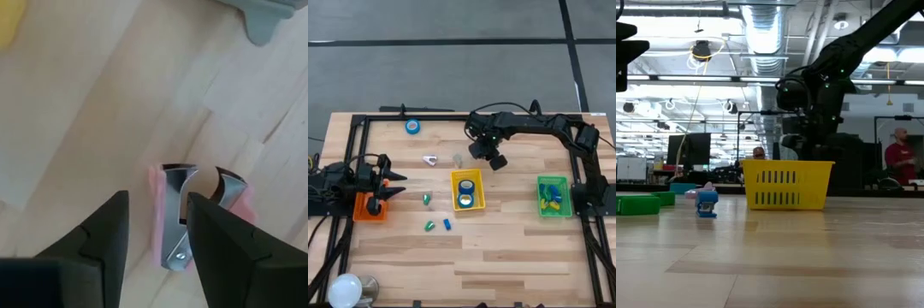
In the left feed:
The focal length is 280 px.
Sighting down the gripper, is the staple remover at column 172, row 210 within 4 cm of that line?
yep
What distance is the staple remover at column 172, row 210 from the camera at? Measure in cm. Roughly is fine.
13 cm
